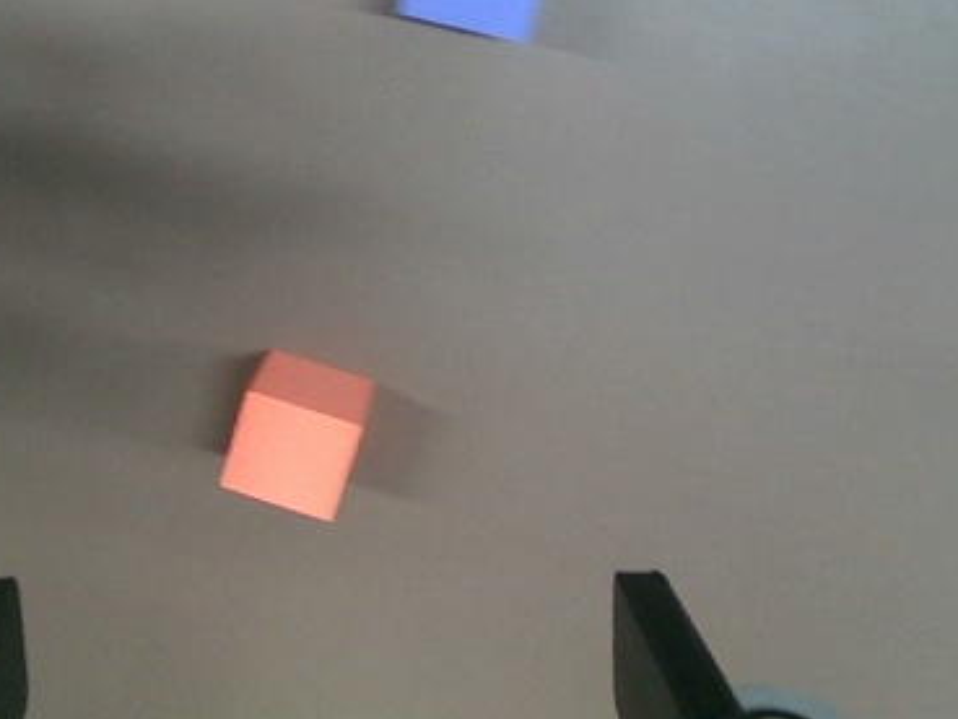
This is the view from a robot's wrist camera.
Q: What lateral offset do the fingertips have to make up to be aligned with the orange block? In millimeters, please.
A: left 29 mm
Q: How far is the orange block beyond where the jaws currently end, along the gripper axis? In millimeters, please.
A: about 349 mm
